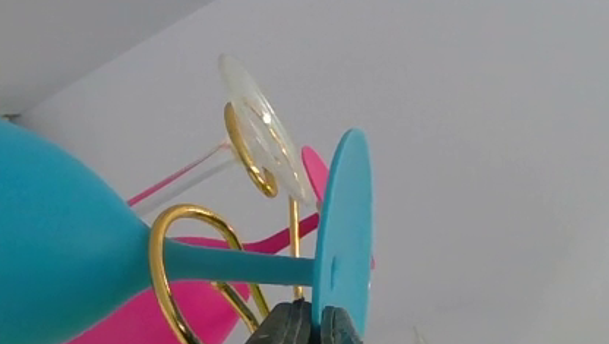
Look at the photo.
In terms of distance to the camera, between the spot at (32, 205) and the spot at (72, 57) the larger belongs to the spot at (72, 57).
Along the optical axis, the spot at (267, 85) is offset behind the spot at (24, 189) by 613 millimeters.
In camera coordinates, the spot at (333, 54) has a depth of 742 millimeters.
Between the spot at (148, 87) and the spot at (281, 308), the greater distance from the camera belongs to the spot at (148, 87).
